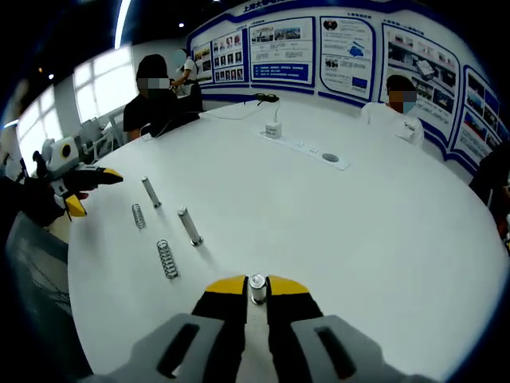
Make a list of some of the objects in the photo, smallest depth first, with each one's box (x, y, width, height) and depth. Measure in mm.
1. metal coil spring: [157, 239, 21, 40], 159 mm
2. metal coil spring: [131, 203, 15, 26], 212 mm
3. white power strip: [260, 132, 90, 39], 335 mm
4. white power adapter: [265, 103, 17, 36], 409 mm
5. black glasses: [254, 93, 25, 13], 882 mm

